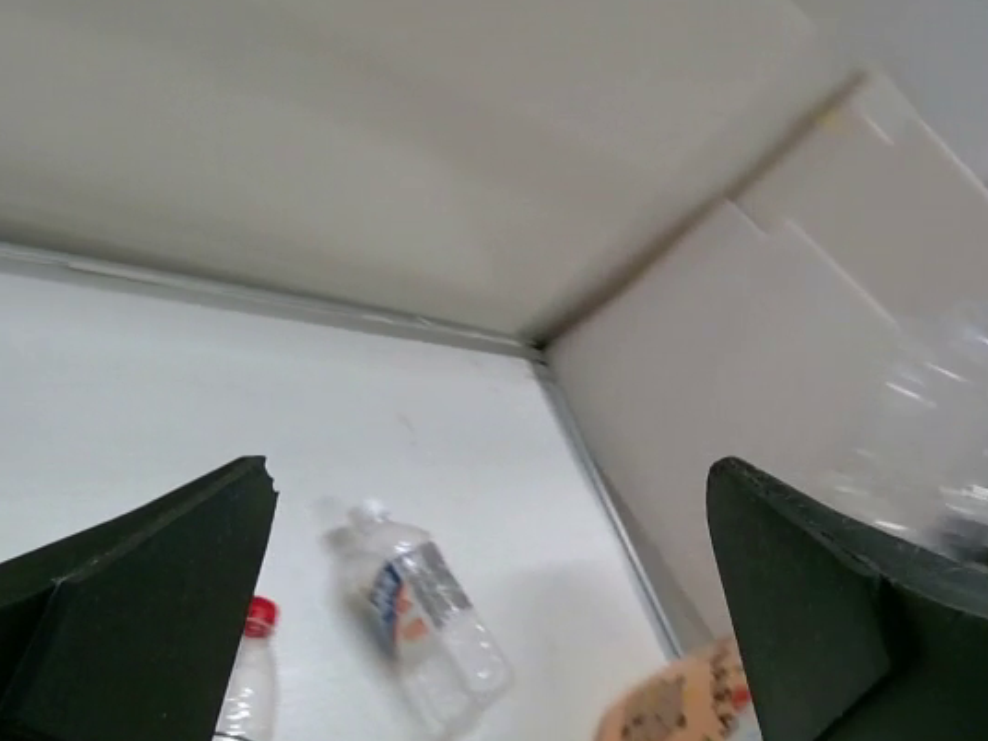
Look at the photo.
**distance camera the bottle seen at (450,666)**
Close to 572 mm.

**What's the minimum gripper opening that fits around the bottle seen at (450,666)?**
Best guess: 83 mm.

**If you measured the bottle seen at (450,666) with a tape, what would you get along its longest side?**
Roughly 192 mm at its longest.

